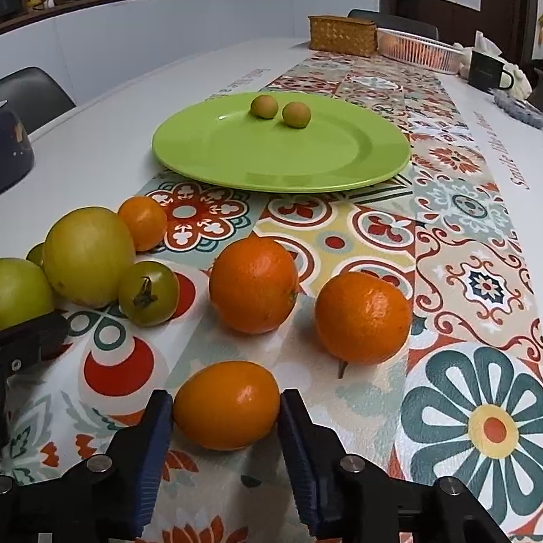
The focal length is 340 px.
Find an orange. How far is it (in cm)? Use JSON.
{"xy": [227, 406], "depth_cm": 10.6}
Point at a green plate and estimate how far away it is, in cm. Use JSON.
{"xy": [347, 148], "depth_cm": 25.9}
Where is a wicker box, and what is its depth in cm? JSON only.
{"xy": [341, 35], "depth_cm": 60.2}
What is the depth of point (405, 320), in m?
0.12
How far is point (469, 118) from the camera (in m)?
0.36
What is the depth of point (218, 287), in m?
0.14
